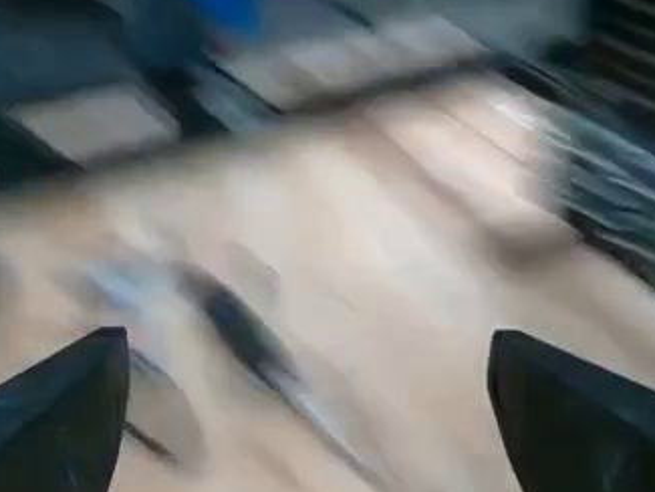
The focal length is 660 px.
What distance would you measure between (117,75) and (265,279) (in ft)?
0.986

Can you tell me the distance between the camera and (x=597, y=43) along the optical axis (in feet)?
1.410

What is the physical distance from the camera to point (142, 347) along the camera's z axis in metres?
0.462

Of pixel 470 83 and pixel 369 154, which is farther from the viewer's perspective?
pixel 470 83

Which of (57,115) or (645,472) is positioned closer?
(645,472)

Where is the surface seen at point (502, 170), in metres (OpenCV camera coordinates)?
(0.158, -0.070, 0.618)

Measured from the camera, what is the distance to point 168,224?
1.948ft

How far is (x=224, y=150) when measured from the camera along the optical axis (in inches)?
27.60

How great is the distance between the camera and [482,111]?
2.359ft

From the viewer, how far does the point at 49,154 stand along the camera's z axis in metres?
0.652

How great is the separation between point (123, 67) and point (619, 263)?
1.618 ft

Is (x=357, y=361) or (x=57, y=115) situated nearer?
(x=357, y=361)

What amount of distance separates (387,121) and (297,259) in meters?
0.258

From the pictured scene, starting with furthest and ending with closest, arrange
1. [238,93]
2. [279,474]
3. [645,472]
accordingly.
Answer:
[238,93] → [279,474] → [645,472]

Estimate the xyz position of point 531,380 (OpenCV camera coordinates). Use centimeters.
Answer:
(2.9, 1.9, 9.6)

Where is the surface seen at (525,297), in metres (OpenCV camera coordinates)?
(0.136, 0.036, 0.475)

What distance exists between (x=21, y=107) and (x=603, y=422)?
2.164 ft

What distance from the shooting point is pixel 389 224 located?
56.2 centimetres

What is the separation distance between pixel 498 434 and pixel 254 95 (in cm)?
48.0

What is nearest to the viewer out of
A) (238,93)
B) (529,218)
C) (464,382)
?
(464,382)

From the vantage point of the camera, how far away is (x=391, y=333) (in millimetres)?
455

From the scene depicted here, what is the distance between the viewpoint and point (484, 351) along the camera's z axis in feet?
1.428

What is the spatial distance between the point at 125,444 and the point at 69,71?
411 mm
